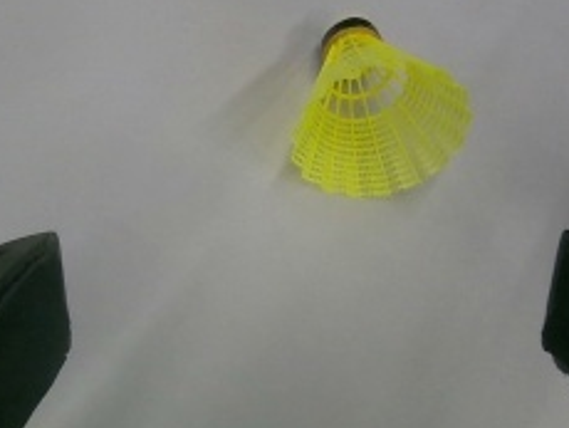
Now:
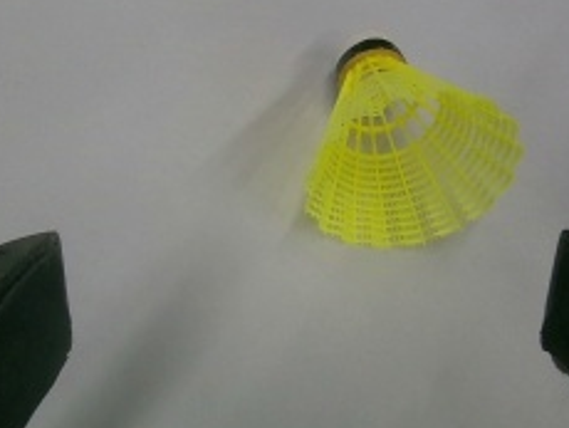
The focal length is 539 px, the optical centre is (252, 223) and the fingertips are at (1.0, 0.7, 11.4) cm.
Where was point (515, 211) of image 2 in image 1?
[469, 173]
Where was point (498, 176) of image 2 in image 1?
[453, 138]
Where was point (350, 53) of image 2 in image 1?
[334, 29]
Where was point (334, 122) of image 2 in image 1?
[318, 89]
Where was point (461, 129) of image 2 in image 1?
[424, 98]
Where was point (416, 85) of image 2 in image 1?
[390, 60]
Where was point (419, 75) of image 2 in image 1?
[392, 51]
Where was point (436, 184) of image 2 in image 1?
[402, 145]
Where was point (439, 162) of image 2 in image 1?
[405, 126]
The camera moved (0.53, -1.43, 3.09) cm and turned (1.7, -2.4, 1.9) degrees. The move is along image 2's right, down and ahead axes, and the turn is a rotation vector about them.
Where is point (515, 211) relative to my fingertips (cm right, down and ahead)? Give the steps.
Same point in image 1: (469, 173)
Lens distortion: small
With the camera's turn undone = (469, 173) rotated by (-1.7, 2.4, -1.9) degrees = (494, 181)
Shift in y = 181 − 211 = -30 px
Pixels from centre = 181 − 223 = -42 px
Depth = (focal length × move down − pixels from centre × move ahead) / shift = (539 × (-1.43) − (-42) × 3.09) / (-30) = (-770.77 − (-129.78)) / (-30) = -640.99 / (-30) = 21.4 cm
Right of the camera = (x − centre x) × depth / focal length = (515 − 252) × 21.4 / 539 = 10.4 cm
Down from the camera = (y − centre y) × depth / focal length = (211 − 223) × 21.4 / 539 = -0.5 cm
Offset = (right, down, depth) − fingertips = (10.4, -0.5, 21.4) − (1.0, 0.7, 11.4) = (9.4, -1.2, 10.0) cm
Between the fingers? no
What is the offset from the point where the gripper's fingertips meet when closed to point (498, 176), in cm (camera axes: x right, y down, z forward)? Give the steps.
Same point in image 1: (453, 138)
Lens distortion: small
With the camera's turn undone = (453, 138) rotated by (-1.7, 2.4, -1.9) degrees = (475, 146)
Shift in y = 146 − 176 = -30 px
Pixels from centre = 146 − 223 = -77 px
Depth = (focal length × move down − pixels from centre × move ahead) / shift = (539 × (-1.43) − (-77) × 3.09) / (-30) = (-770.77 − (-237.93)) / (-30) = -532.84 / (-30) = 17.8 cm
Right of the camera = (x − centre x) × depth / focal length = (498 − 252) × 17.8 / 539 = 8.1 cm
Down from the camera = (y − centre y) × depth / focal length = (176 − 223) × 17.8 / 539 = -1.6 cm
Offset = (right, down, depth) − fingertips = (8.1, -1.6, 17.8) − (1.0, 0.7, 11.4) = (7.1, -2.3, 6.4) cm
Between the fingers? no
